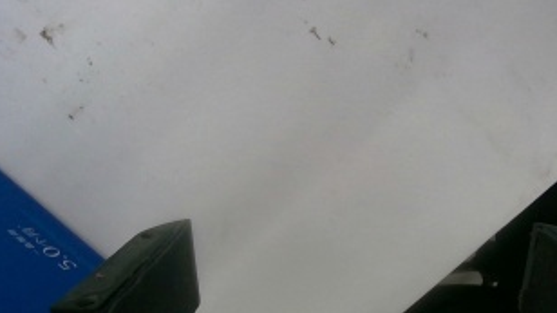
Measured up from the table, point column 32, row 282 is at 5.4 centimeters.
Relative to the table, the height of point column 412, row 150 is 0.0 centimeters.
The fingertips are 12.3 centimeters off the table.
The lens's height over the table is 23.2 centimeters.
